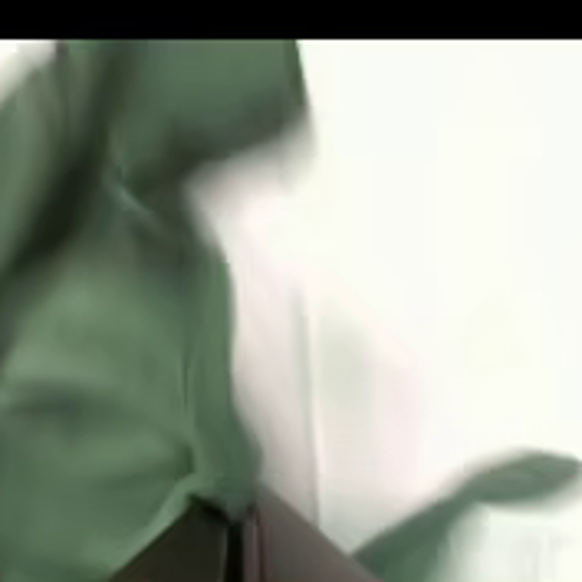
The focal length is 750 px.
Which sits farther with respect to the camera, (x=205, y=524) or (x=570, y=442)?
(x=570, y=442)

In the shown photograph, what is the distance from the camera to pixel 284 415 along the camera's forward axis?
33.9 centimetres

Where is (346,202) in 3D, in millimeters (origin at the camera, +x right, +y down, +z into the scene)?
(24, -38, 330)

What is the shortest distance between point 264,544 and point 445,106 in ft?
0.665

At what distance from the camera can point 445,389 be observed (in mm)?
297

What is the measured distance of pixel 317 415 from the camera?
0.331 meters

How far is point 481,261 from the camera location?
0.291 m

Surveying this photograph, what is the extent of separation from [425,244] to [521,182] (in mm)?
43

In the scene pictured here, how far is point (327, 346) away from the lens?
331mm

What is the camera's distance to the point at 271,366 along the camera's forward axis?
0.346 meters

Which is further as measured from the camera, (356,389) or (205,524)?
(356,389)

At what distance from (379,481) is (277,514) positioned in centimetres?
15.3

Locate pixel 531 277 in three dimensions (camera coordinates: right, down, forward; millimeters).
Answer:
(86, -4, 279)

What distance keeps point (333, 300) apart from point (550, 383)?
0.097m

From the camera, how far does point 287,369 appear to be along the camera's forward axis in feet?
1.121

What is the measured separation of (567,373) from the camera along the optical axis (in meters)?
0.270

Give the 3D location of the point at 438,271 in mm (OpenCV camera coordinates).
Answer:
(57, -7, 301)

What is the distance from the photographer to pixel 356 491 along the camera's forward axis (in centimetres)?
31.7

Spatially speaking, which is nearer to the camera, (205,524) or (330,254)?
(205,524)

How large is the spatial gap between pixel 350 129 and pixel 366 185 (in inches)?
1.02
